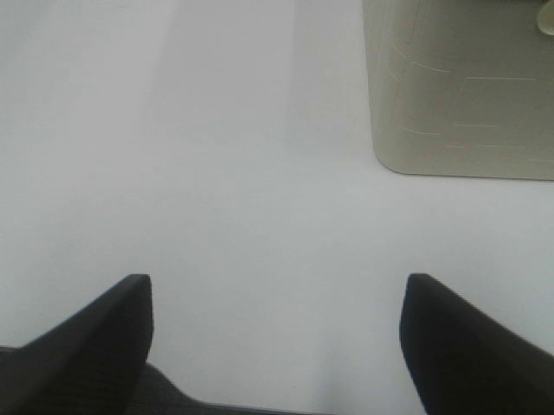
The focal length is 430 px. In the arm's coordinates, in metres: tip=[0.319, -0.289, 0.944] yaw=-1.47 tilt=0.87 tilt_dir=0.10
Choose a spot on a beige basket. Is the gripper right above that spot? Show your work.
Beige basket: pixel (459, 86)
Going straight down, the gripper lands at: (268, 384)
Gap right in the image: about 0.134 m
Gap up in the image: about 0.186 m
Image right, in the arm's axes = (cos(yaw), sin(yaw)) = (cos(-1.47), sin(-1.47)) = (0.101, -0.995)
Image up, in the arm's axes = (-sin(yaw), cos(yaw)) = (0.995, 0.101)
Move = gap right * image right + gap up * image up = 0.134 * (0.101, -0.995) + 0.186 * (0.995, 0.101) = (0.199, -0.115) m
New position = tip + move = (0.319, -0.289) + (0.199, -0.115) = (0.518, -0.404) m
Distance to move = sqrt(0.199^2 + (-0.115)^2) = 0.230 m
Lined up (within 0.02 m)? 0.230 >= 0.02, so no
